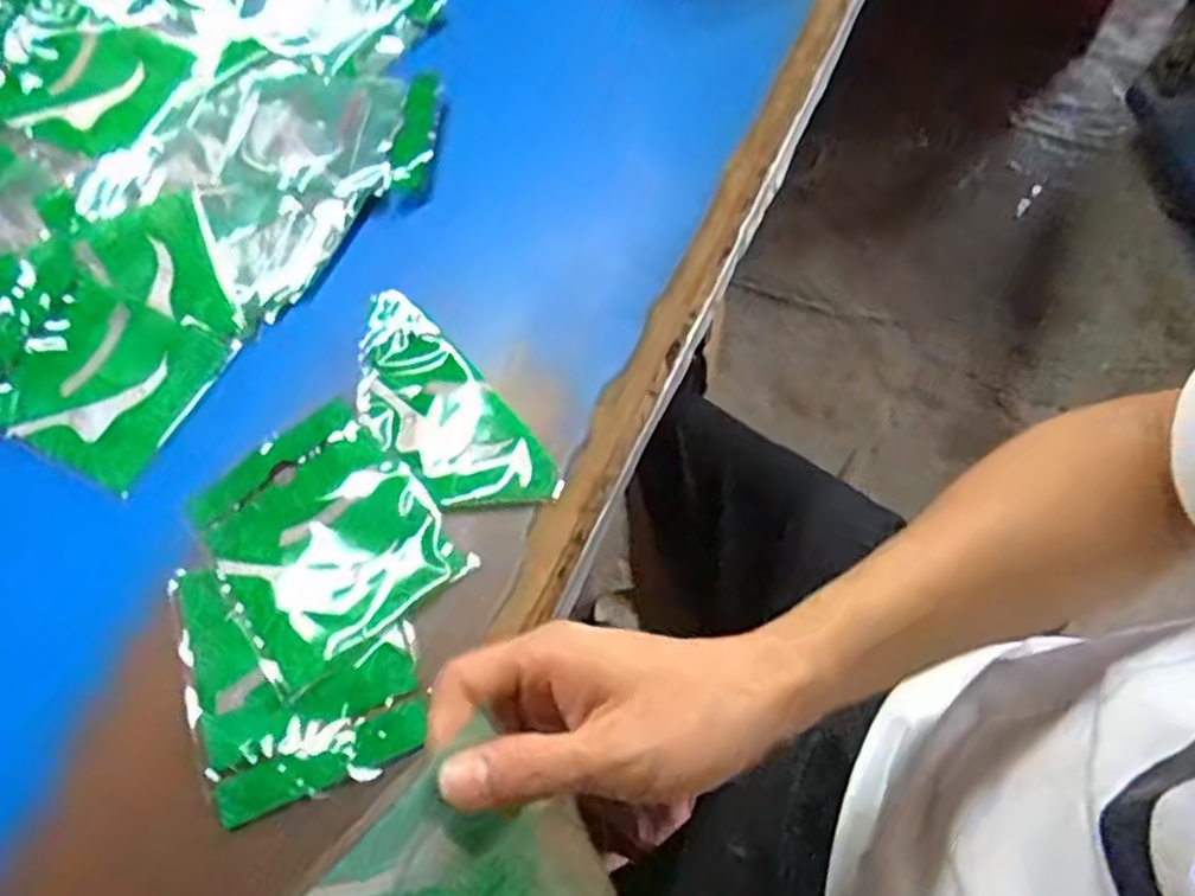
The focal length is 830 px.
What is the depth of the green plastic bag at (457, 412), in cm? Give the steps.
Opposite edges: (371, 299), (553, 498)
Actual size: about 14.9 cm
Size in the image = sqrt((553 - 371)^2 + (498 - 299)^2) = 270 px
Depth = focal length * actual size / size in the image = 830 * 14.9 / 270 = 45.8 cm
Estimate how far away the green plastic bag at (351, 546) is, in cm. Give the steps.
Opposite edges: (231, 604), (413, 472)
Actual size: about 11.7 cm
Size in the image = sqrt((413 - 231)^2 + (604 - 472)^2) = 225 px
Depth = focal length * actual size / size in the image = 830 * 11.7 / 225 = 43.2 cm
